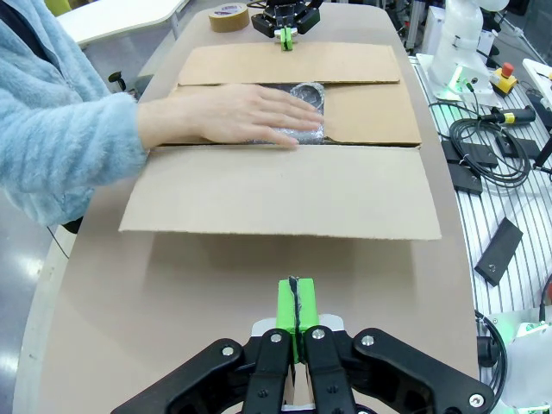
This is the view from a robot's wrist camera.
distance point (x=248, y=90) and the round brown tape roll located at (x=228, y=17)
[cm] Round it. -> about 50 cm
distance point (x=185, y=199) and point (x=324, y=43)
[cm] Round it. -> about 36 cm
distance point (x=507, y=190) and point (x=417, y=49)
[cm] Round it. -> about 207 cm
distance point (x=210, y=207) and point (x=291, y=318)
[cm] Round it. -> about 22 cm
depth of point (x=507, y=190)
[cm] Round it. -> about 59 cm
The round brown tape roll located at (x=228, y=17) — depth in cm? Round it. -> about 70 cm
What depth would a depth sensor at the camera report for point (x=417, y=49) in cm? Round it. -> about 211 cm
